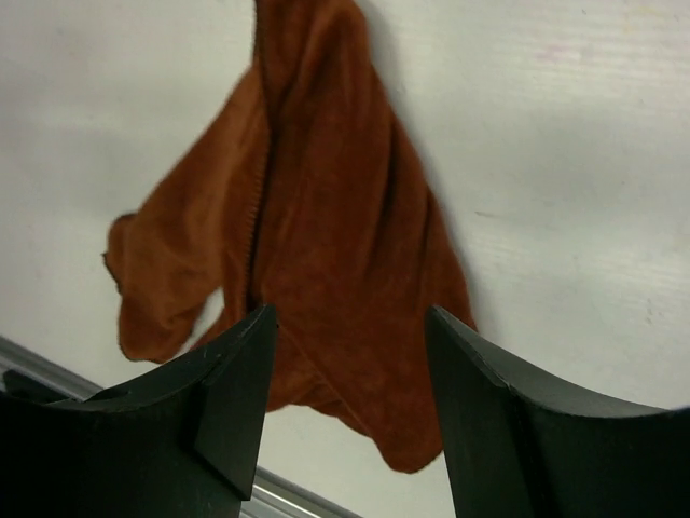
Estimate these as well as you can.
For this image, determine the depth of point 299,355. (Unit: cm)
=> 29.0 cm from the camera.
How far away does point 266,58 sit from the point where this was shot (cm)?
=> 24.4 cm or so.
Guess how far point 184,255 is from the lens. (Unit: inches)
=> That's 12.2 in.
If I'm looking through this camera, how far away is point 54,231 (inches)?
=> Somewhere near 16.2 in.
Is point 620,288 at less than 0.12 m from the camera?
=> nope
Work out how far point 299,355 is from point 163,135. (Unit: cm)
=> I'd say 19.1 cm.
